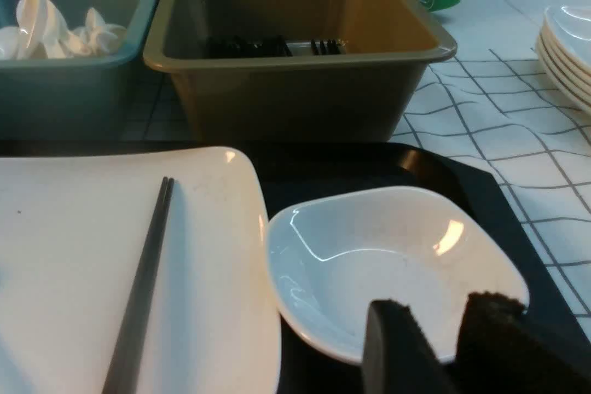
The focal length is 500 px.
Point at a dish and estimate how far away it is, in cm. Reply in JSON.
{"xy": [375, 244], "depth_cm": 33.0}
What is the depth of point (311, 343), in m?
0.241
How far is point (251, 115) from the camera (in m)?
0.405
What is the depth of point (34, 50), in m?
0.495
